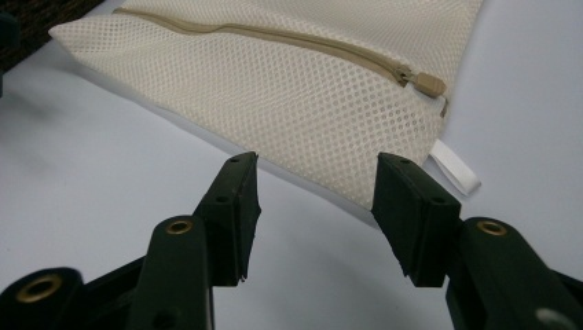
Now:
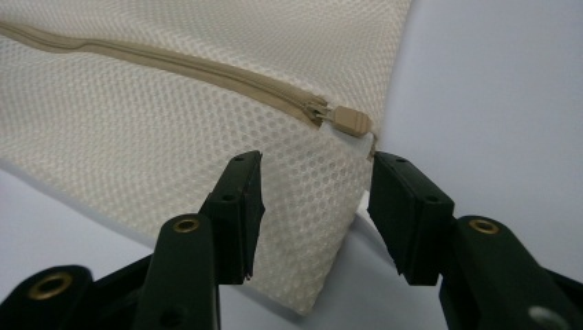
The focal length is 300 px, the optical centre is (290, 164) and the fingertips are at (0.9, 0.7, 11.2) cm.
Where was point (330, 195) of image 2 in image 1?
[410, 135]
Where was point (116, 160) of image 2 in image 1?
[247, 104]
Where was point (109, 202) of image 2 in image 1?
[241, 133]
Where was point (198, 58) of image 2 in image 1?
[312, 35]
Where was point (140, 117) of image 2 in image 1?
[266, 76]
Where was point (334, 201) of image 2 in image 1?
[414, 140]
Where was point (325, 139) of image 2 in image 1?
[408, 95]
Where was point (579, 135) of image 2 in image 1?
out of view
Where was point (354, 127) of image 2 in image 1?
[432, 88]
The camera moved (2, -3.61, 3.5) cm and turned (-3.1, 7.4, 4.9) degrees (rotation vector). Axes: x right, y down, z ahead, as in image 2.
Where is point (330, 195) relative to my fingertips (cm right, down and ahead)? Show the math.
Match in image 1: (410, 135)
Lens distortion: small
Without the rotation = (410, 135) rotated by (3.1, -7.4, -4.9) degrees = (364, 112)
Shift in y = 112 - 195 = -83 px
Pixels from centre = 112 - 164 = -52 px
Depth = (focal length * move down - pixels from centre * move ahead) / shift = (300 * (-3.61) - (-52) * 3.5) / (-83) = (-1083 - (-182)) / (-83) = -901 / (-83) = 10.9 cm
Right of the camera = (x - centre x) * depth / focal length = (330 - 290) * 10.9 / 300 = 1.5 cm
Down from the camera = (y - centre y) * depth / focal length = (195 - 164) * 10.9 / 300 = 1.1 cm
Offset = (right, down, depth) - fingertips = (1.5, 1.1, 10.9) - (0.9, 0.7, 11.2) = (0.6, 0.4, -0.3) cm
Would closing now pinch that exact spot? yes
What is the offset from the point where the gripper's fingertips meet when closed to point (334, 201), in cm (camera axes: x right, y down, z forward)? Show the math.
Match in image 1: (414, 140)
Lens distortion: small
Without the rotation = (414, 140) rotated by (3.1, -7.4, -4.9) degrees = (368, 116)
Shift in y = 116 - 201 = -85 px
Pixels from centre = 116 - 164 = -48 px
Depth = (focal length * move down - pixels from centre * move ahead) / shift = (300 * (-3.61) - (-48) * 3.5) / (-85) = (-1083 - (-168)) / (-85) = -915 / (-85) = 10.8 cm
Right of the camera = (x - centre x) * depth / focal length = (334 - 290) * 10.8 / 300 = 1.6 cm
Down from the camera = (y - centre y) * depth / focal length = (201 - 164) * 10.8 / 300 = 1.3 cm
Offset = (right, down, depth) - fingertips = (1.6, 1.3, 10.8) - (0.9, 0.7, 11.2) = (0.7, 0.6, -0.4) cm
Would closing now pinch that exact spot? yes
